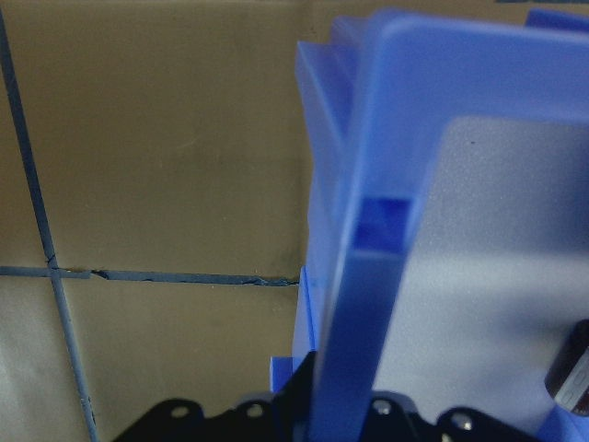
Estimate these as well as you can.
Between pixel (144,335) and pixel (237,97), the one lying at greater depth is pixel (144,335).
The real-world distance between pixel (290,37) and pixel (44,112) is approximately 209 mm.
Pixel (144,335) and pixel (8,149) sit about 208 mm from each other.
The estimated distance from pixel (237,97) to pixel (135,140) is 94 mm.
Seen from the camera, pixel (135,140) lies at a depth of 351 mm.
The estimated depth of pixel (44,112) from the camera is 346 mm.
Along the camera's viewing axis, pixel (189,68) is 327 mm out.
The camera's distance to pixel (8,149) comes out to 360 mm.
